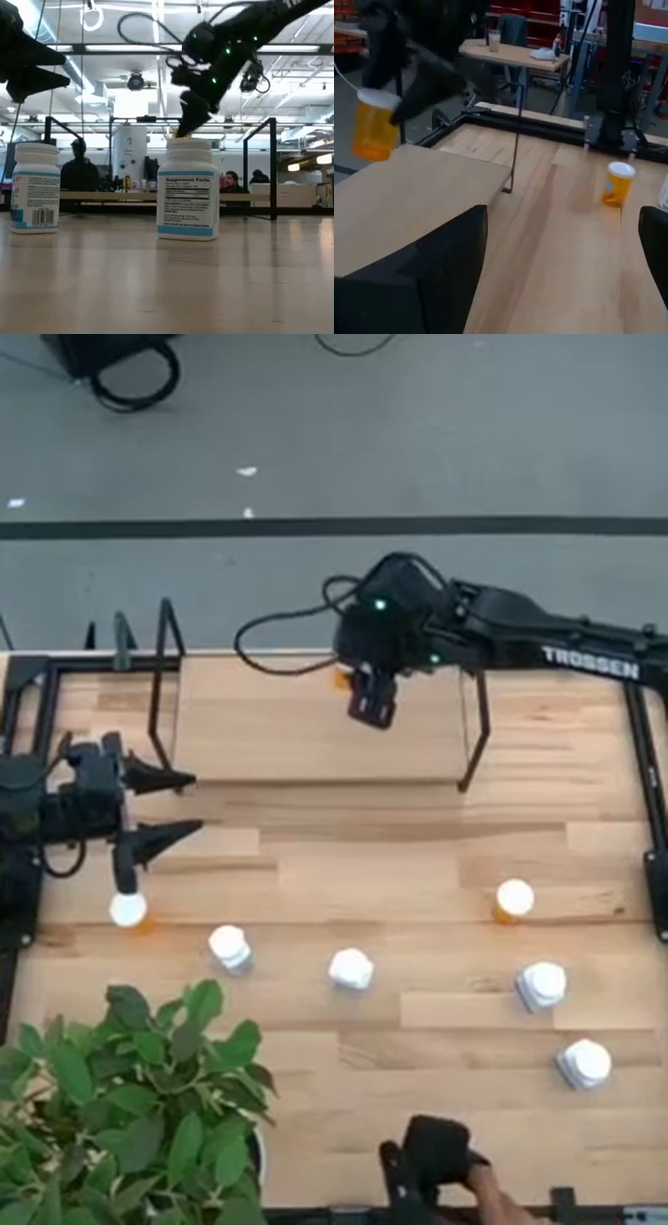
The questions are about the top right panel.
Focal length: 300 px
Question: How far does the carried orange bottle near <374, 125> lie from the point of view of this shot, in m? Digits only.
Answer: 0.320

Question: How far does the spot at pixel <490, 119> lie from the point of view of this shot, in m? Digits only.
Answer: 0.775

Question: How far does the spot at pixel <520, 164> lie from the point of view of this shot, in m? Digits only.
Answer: 0.605

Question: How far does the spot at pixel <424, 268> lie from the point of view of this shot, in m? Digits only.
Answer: 0.064

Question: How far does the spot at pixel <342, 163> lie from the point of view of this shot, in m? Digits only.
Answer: 2.228

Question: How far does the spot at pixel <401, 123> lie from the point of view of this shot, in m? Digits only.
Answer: 0.330

